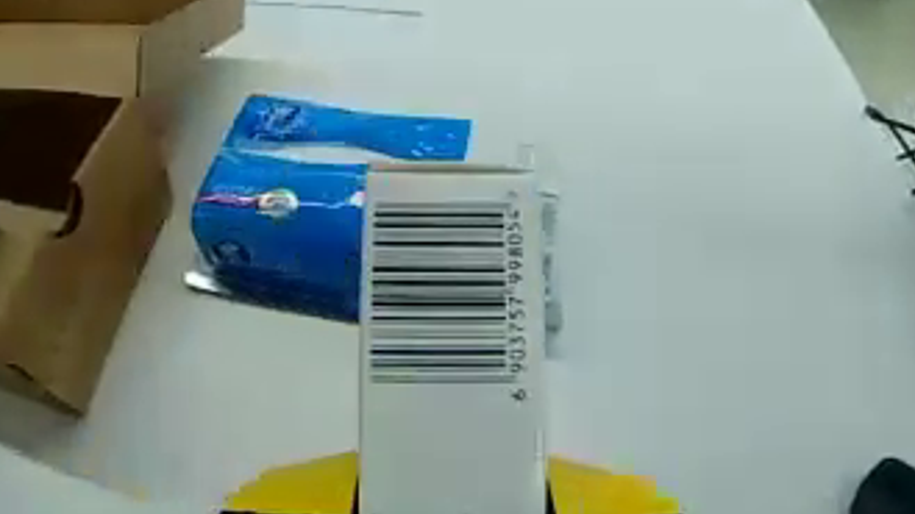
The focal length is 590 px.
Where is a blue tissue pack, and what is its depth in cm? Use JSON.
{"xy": [273, 220], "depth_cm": 27.4}
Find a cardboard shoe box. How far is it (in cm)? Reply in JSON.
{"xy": [9, 87], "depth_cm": 28.5}
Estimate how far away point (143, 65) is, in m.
0.27
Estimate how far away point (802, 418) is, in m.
0.27
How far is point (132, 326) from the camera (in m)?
0.29
